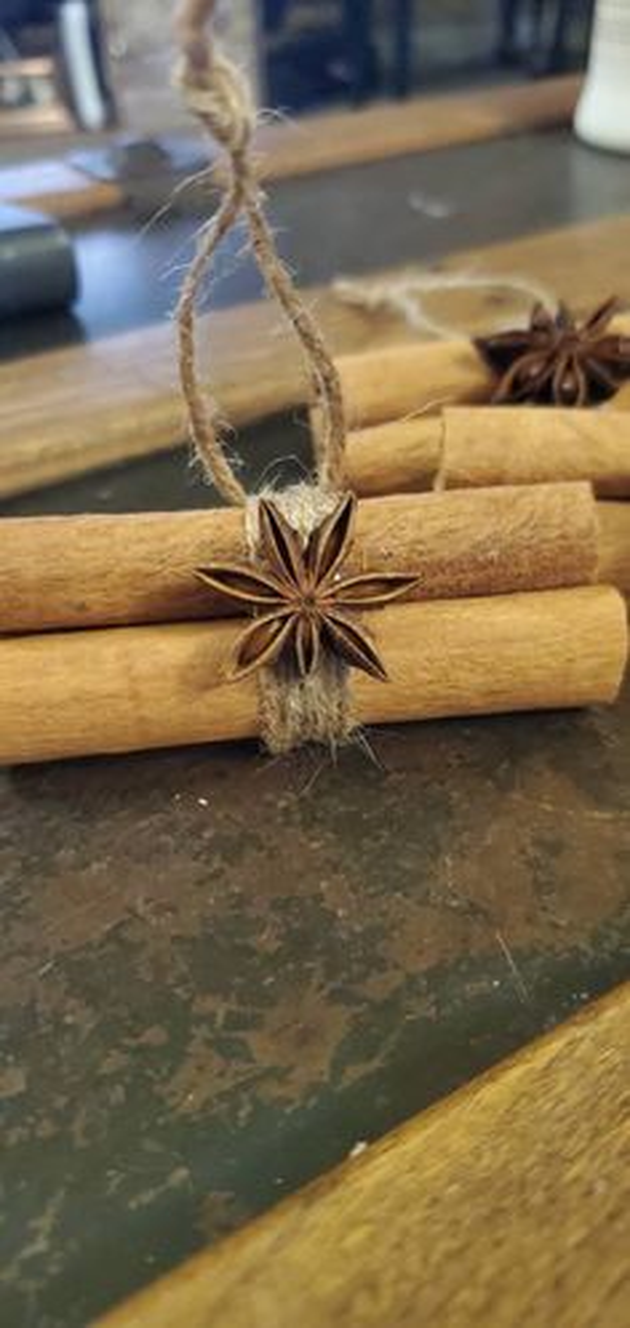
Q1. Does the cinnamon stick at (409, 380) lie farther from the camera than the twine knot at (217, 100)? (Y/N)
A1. Y.

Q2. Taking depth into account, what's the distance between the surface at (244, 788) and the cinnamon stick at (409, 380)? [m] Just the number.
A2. 0.085

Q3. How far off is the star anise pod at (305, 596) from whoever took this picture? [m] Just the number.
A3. 0.261

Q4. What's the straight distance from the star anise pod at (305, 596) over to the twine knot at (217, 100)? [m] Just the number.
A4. 0.067

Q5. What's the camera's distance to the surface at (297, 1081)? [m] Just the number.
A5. 0.237

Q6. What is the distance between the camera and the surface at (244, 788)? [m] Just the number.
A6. 0.271

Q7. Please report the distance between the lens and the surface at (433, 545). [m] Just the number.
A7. 0.272

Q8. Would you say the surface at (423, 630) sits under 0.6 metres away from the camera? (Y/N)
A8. Y.

